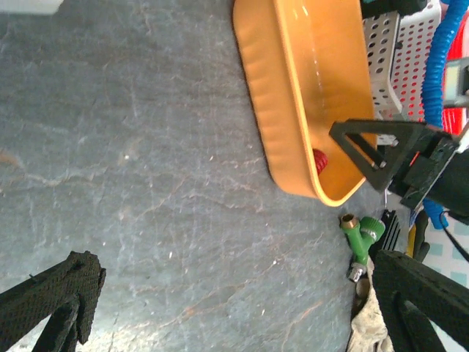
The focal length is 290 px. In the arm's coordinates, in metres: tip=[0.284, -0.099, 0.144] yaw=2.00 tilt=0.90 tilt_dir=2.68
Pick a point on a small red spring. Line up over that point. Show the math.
Small red spring: at (321, 160)
Where the gripper would land: (99, 238)
Offset right in the image: about 0.240 m
Offset up in the image: about 0.073 m
Image right, in the arm's axes = (cos(yaw), sin(yaw)) = (cos(2.00), sin(2.00)) = (-0.416, 0.909)
Image up, in the arm's axes = (-sin(yaw), cos(yaw)) = (-0.909, -0.416)
Move = offset right * image right + offset up * image up = 0.240 * (-0.416, 0.909) + 0.073 * (-0.909, -0.416) = (-0.166, 0.188) m
Target = tip + move = (0.284, -0.099) + (-0.166, 0.188) = (0.118, 0.089) m
Distance to move = sqrt((-0.166)^2 + 0.188^2) = 0.251 m
Already lined up (within 0.02 m)? 0.251 >= 0.02, so no
